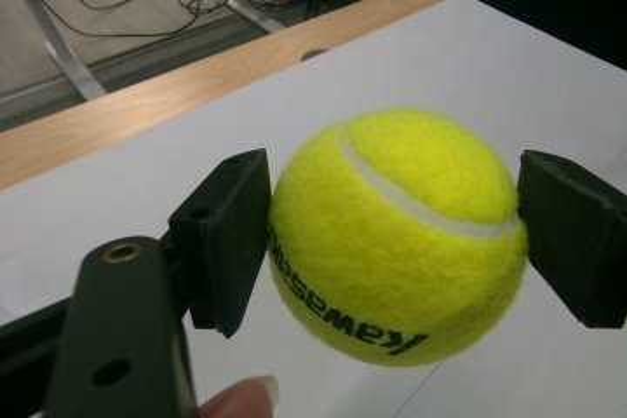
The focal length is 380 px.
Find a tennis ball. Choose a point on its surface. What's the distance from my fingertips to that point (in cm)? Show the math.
Where the fingertips would meet: at (385, 192), depth ≈ 10.8 cm
Tennis ball: at (396, 235), depth ≈ 7.5 cm
Ahead = object depth - fingertip depth = 7.5 - 10.8 = -3.3 cm
Right of the fingertips ≈ 0.1 cm
Down from the fingertips ≈ 1.0 cm
Distance = √(ahead² + right² + down²) = √((-3.3)² + 0.1² + 1.0²) = 3.4 cm
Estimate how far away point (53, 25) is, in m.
1.358
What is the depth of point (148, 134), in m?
0.320
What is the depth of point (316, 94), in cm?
36.8
